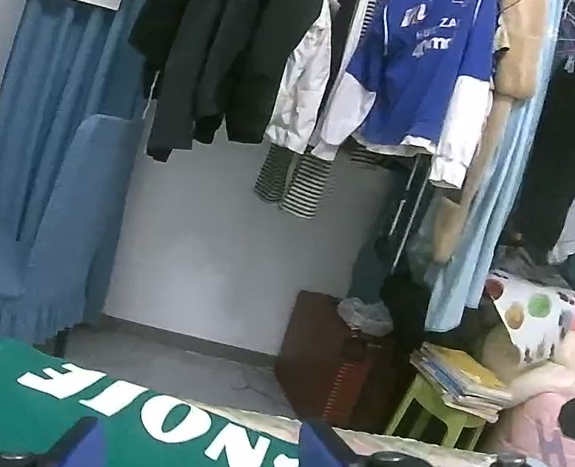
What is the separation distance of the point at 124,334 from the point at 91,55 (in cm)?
113.6

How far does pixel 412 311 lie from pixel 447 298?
0.487 m

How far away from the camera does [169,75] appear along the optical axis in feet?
4.055

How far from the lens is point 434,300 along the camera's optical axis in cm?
149.9

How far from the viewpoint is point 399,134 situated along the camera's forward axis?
53.79 inches

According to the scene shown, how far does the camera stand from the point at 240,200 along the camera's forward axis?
7.163 feet

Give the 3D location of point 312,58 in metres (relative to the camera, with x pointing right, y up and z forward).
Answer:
(0.081, 0.496, 1.512)

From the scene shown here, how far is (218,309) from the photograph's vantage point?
2289mm

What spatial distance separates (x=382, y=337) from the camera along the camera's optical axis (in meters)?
1.894

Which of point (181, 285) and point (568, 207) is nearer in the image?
point (568, 207)

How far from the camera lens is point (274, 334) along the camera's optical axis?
2377 mm

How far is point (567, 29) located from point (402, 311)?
114.5cm

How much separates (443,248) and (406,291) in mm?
605

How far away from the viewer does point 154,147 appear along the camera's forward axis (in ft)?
4.061

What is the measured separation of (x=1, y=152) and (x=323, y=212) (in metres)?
1.290

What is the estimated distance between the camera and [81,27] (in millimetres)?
1804

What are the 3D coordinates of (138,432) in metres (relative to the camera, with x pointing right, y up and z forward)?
(-0.138, -0.187, 0.481)

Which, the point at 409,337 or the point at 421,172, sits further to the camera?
the point at 409,337

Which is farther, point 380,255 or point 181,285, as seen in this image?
point 181,285

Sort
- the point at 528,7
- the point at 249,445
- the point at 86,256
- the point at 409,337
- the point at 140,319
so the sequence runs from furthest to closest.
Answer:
the point at 140,319
the point at 409,337
the point at 86,256
the point at 528,7
the point at 249,445

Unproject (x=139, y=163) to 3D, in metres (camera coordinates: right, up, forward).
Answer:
(-0.560, 0.278, 2.054)

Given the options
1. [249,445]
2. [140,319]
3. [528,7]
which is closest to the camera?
[249,445]

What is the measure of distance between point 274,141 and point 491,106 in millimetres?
628
